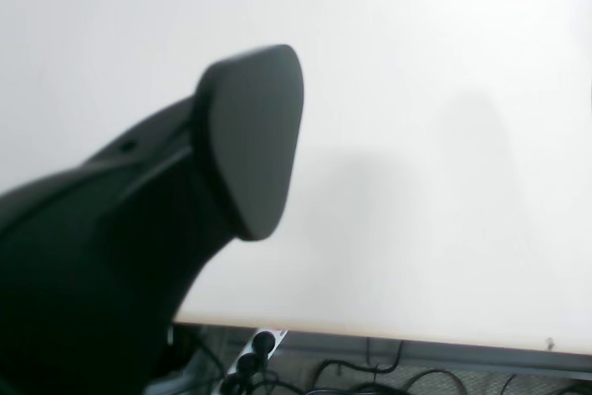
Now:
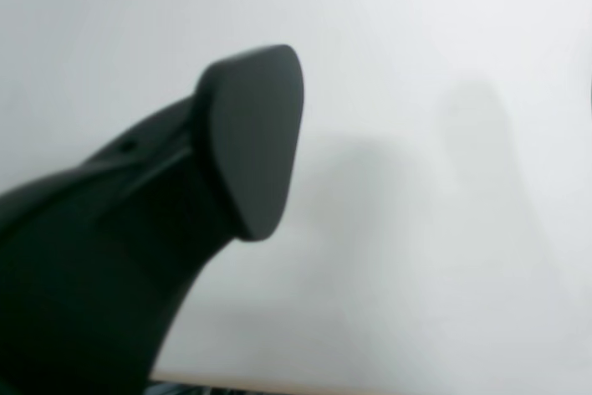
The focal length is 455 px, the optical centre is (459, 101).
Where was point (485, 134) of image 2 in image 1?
[487, 93]
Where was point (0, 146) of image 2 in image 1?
[32, 120]
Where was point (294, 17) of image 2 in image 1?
out of view
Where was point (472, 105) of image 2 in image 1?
[474, 68]
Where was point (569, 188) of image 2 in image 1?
[567, 139]
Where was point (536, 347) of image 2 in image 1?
[538, 286]
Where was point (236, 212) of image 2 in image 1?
on the gripper
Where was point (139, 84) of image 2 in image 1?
[162, 60]
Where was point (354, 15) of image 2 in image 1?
out of view
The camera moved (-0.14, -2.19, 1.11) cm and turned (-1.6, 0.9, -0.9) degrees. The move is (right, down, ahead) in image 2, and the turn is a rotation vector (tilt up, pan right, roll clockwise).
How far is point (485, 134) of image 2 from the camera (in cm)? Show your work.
Match in image 1: (487, 93)
Lens distortion: small
Without the rotation = (487, 93) rotated by (1.6, -0.9, 0.9) degrees = (480, 81)
Disparity in y = 81 - 134 = -53 px
Pixels from centre = 81 - 101 = -20 px
Depth = (focal length · move down - pixels from centre · move ahead) / disparity = (455 · (-2.19) - (-20) · 1.11) / (-53) = (-996.45 - (-22.2)) / (-53) = -974.25 / (-53) = 18.4 cm
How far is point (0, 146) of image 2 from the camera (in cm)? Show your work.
Match in image 1: (32, 120)
Lens distortion: too large to triangulate
Estimated depth ≈ 21.8 cm
